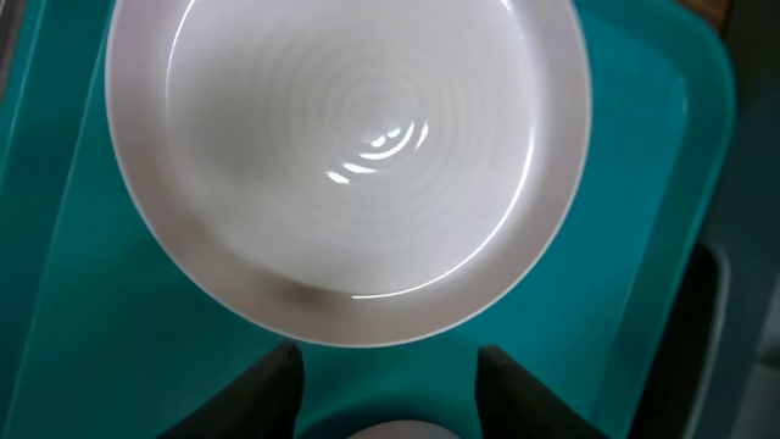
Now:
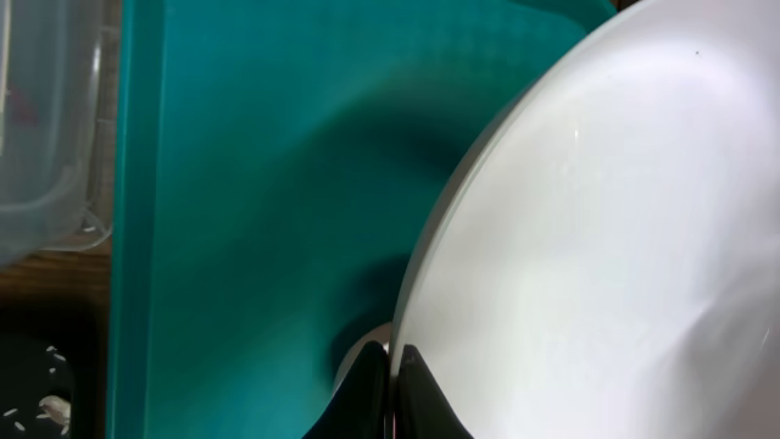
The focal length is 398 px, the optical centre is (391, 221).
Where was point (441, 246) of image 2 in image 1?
moved
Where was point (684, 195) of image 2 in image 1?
out of view
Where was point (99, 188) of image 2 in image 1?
out of view
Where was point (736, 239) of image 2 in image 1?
out of view
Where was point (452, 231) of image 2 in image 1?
moved
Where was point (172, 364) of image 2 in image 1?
out of view
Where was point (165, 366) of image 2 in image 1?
out of view
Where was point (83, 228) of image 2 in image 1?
out of view
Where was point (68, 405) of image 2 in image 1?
out of view
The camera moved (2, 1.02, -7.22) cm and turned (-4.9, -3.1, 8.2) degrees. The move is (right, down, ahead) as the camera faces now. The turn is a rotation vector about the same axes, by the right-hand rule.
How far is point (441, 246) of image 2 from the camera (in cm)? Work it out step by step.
Match in image 1: it moved, so can't triangulate
Depth ≈ 9.7 cm
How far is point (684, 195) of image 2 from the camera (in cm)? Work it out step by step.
Match in image 1: out of view, so can't triangulate
Depth ≈ 11.1 cm
